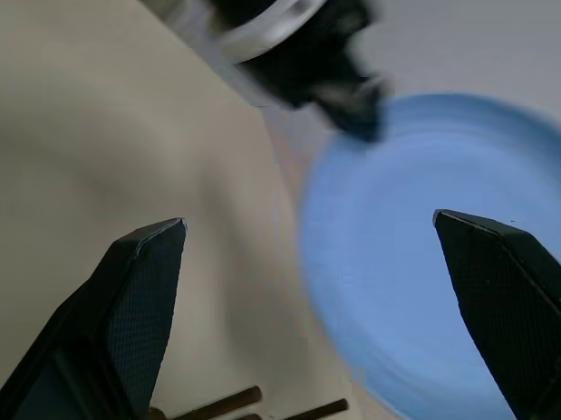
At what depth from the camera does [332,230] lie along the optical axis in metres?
0.219

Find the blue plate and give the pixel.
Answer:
(433,299)

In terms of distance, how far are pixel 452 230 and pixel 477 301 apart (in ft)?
0.064

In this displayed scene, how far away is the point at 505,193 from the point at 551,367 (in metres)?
0.179

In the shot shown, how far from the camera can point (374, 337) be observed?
0.196 metres

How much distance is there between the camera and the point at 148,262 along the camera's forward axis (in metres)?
0.075

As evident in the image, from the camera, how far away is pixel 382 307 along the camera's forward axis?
0.668ft

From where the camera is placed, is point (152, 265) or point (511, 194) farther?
point (511, 194)

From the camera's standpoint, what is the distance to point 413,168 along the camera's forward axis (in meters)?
0.228

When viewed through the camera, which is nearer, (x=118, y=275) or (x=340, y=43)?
(x=118, y=275)

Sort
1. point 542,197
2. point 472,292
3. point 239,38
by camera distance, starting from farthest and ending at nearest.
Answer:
point 542,197, point 239,38, point 472,292

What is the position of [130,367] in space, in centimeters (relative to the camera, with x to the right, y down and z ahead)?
(-2.8, 2.9, 6.6)

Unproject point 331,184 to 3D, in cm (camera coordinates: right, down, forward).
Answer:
(3.2, -1.6, 22.7)

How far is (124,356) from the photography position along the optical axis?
0.063 metres

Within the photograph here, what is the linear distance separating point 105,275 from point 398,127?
206 mm

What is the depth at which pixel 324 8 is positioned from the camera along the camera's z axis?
0.142m

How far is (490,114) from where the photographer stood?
0.222m

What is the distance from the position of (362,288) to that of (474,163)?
10.5cm
